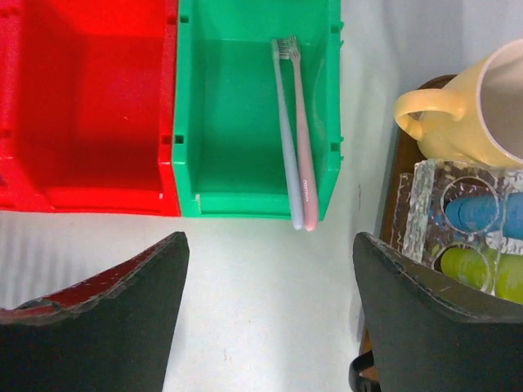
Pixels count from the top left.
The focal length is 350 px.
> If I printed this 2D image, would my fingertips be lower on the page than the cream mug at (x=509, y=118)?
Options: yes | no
yes
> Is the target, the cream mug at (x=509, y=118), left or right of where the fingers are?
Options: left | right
right
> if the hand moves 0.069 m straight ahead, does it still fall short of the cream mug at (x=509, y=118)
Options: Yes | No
Yes
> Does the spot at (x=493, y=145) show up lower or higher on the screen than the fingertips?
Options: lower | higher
higher
